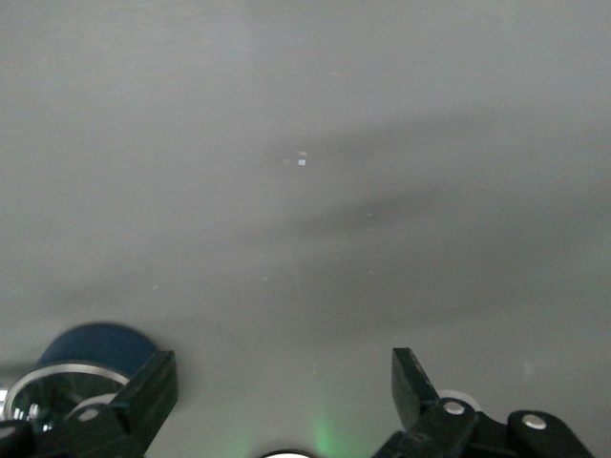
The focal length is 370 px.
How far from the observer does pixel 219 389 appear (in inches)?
22.49

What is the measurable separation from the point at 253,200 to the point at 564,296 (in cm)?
50.5

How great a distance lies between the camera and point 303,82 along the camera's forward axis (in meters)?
0.41

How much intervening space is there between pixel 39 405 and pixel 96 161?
29.6cm

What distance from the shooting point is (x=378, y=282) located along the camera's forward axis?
526 mm

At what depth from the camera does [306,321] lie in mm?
538

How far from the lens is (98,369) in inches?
16.81

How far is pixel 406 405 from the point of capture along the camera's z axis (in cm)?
13.1

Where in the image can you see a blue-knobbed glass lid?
(91,356)

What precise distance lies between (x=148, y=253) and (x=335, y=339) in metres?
0.29

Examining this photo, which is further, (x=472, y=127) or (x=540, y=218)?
(x=540, y=218)

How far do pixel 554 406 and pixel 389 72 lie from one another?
2.221 feet

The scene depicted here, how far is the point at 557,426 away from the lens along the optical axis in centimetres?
9.5

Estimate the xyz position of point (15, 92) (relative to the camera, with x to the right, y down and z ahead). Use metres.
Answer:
(-0.303, -0.146, 0.380)

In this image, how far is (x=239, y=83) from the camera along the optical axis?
1.316 feet

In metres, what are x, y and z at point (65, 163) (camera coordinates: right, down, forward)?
(-0.274, -0.078, 0.413)

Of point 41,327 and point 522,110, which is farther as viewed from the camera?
point 41,327

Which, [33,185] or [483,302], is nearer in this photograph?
[33,185]
